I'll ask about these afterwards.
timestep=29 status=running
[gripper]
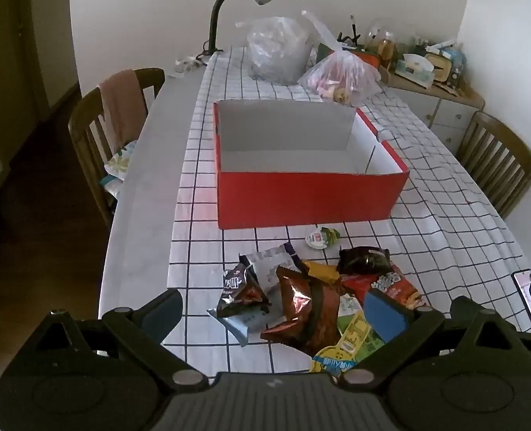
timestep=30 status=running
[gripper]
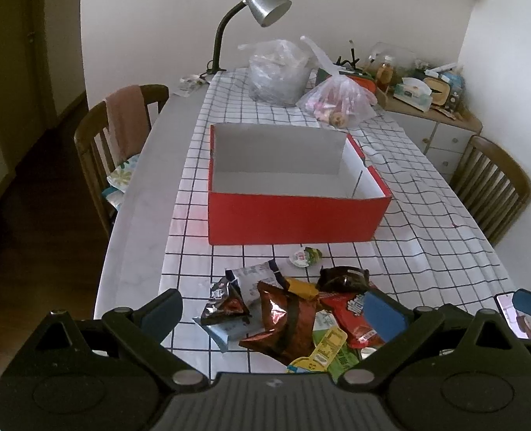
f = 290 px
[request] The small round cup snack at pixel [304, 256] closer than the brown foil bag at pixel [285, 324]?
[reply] no
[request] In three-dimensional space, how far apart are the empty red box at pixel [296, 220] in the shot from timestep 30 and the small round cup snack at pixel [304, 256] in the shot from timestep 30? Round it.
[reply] About 6 centimeters apart.
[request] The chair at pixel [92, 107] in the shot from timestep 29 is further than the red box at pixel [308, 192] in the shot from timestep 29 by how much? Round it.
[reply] Roughly 31 centimeters farther from the camera.
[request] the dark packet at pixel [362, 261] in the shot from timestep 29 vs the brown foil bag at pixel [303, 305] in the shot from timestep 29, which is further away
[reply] the dark packet
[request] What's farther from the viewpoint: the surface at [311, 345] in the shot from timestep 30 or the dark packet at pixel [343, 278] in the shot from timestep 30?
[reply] The more distant is the dark packet at pixel [343, 278] in the shot from timestep 30.
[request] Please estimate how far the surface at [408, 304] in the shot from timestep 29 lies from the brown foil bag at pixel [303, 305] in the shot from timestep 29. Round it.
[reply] About 14 centimeters apart.
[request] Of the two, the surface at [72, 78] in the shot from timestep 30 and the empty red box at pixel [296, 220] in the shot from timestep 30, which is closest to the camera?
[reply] Looks like the empty red box at pixel [296, 220] in the shot from timestep 30.
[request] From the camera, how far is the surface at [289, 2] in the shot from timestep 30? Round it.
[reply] Around 77 centimeters.
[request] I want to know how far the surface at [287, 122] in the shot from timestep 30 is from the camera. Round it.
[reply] Roughly 81 centimeters from the viewpoint.
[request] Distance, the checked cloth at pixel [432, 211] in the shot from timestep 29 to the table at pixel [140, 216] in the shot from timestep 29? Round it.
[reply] About 52 centimeters.
